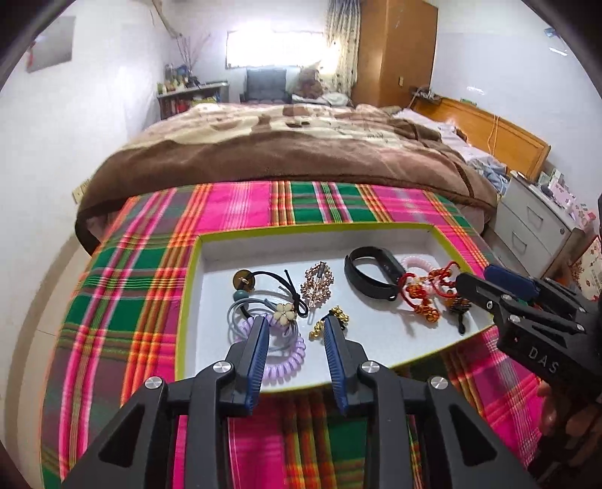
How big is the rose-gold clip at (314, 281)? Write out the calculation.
Real size: about 3.6 cm
Endpoints: (306, 269), (327, 299)
Size in pixels = sqrt((327 - 306)^2 + (299 - 269)^2) = 37 px
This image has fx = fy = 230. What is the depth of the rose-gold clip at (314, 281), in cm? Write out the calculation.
Distance from the camera = focal length * real size / size in pixels = 230 * 3.6 / 37 = 22.4 cm
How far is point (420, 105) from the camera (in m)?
1.581
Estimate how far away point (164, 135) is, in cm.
66.3
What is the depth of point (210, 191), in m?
0.336
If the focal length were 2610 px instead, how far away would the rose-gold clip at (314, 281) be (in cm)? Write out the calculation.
Distance from the camera = focal length * real size / size in pixels = 2610 * 3.6 / 37 = 253.9 cm
